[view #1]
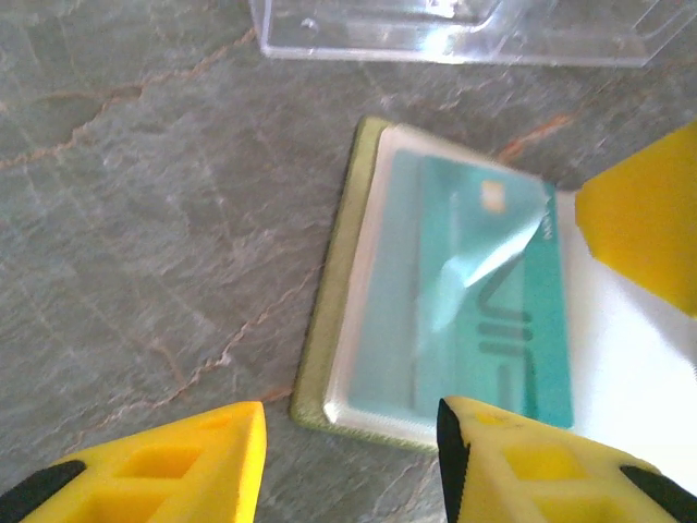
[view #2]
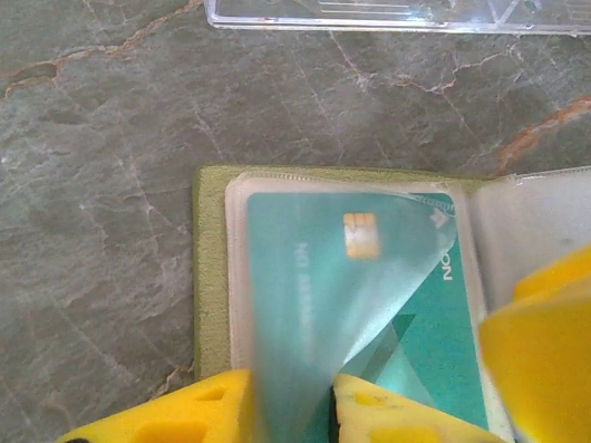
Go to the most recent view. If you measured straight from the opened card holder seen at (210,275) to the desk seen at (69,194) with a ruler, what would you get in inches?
1.5in

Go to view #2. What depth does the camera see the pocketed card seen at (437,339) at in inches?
4.1in

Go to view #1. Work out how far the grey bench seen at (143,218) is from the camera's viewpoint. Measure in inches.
4.8in

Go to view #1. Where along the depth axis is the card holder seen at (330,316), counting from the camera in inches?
5.1in

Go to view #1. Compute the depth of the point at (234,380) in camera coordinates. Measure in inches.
4.7in

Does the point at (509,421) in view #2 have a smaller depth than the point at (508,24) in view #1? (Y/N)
Y

